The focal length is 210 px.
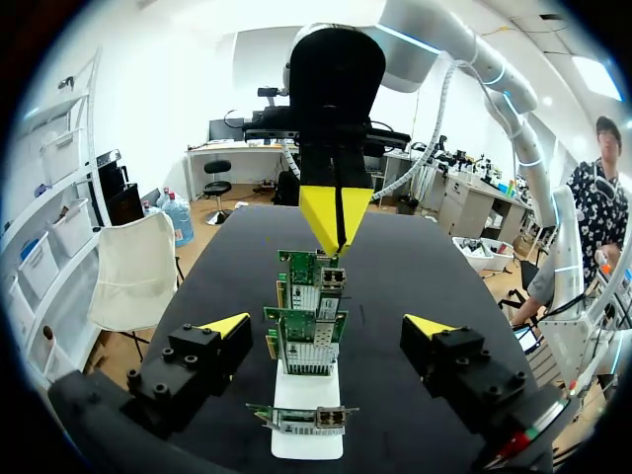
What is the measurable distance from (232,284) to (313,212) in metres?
0.30

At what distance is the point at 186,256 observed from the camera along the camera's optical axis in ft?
5.02

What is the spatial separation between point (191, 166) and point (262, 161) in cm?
105.4

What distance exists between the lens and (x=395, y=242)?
1.756 ft

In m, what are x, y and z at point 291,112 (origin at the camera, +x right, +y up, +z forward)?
(-0.027, 0.103, 0.140)

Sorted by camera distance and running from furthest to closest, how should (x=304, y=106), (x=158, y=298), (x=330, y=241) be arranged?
1. (x=158, y=298)
2. (x=304, y=106)
3. (x=330, y=241)

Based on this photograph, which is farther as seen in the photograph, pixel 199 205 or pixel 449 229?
pixel 199 205

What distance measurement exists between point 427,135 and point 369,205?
1424 mm

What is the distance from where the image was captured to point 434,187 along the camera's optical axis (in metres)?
2.18

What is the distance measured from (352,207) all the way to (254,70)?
3.24 m

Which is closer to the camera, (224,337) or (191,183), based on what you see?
(224,337)

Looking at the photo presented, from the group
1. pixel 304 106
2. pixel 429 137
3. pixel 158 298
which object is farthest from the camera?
pixel 429 137

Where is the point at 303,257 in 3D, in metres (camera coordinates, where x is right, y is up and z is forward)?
(-0.023, -0.016, 0.216)

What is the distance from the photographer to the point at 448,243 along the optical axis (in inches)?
21.89

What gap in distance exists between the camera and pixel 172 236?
0.81 metres

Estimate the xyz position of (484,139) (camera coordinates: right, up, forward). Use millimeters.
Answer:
(2539, 1631, 2290)

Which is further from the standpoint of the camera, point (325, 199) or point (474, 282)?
point (474, 282)

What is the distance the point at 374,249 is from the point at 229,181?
3.10m

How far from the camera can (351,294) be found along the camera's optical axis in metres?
0.37

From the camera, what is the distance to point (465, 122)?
2.25 meters

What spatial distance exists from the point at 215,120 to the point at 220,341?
3367 mm

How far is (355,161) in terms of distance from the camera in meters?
0.14

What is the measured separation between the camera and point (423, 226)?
633mm
